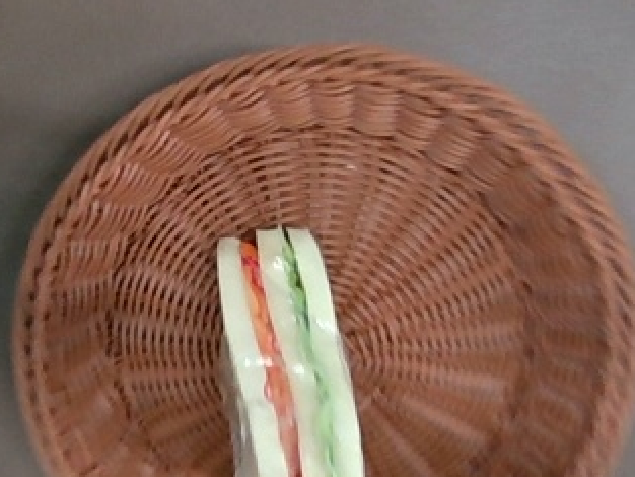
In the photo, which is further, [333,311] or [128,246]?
[128,246]

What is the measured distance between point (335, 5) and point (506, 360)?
0.644 feet

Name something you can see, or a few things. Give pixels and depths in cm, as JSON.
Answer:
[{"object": "basket", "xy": [477, 224], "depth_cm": 40.0}, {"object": "sandwich", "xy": [285, 394], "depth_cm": 33.5}]

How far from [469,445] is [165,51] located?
25.6cm

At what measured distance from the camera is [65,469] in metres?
0.377

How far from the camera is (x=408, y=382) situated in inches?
16.16

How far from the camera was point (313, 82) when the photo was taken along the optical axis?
352 mm

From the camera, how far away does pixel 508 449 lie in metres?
0.413

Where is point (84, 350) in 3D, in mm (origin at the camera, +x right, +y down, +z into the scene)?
(-120, 57, 394)

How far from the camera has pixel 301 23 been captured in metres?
0.389

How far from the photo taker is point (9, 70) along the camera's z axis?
38.8cm

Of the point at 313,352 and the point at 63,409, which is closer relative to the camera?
the point at 313,352

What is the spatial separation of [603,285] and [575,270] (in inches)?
0.62

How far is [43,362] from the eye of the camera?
370 mm

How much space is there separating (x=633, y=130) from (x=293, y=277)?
18.2cm

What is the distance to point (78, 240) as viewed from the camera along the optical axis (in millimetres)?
364

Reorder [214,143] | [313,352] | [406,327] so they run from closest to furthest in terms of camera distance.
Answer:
[313,352] → [214,143] → [406,327]

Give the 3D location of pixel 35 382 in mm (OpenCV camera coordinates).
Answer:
(-138, 70, 370)
